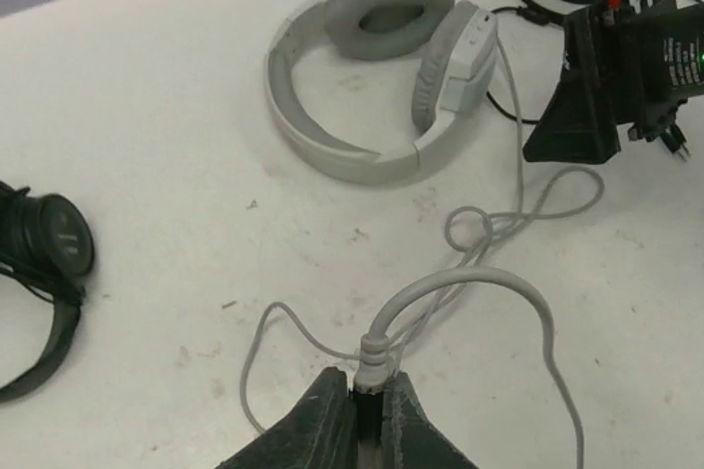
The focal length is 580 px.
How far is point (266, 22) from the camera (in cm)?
56.2
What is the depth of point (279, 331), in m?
0.470
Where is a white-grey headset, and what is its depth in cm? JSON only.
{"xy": [377, 23], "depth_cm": 52.5}
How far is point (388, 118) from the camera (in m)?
0.543
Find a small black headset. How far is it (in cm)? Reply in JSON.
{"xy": [2, 231], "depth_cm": 40.6}
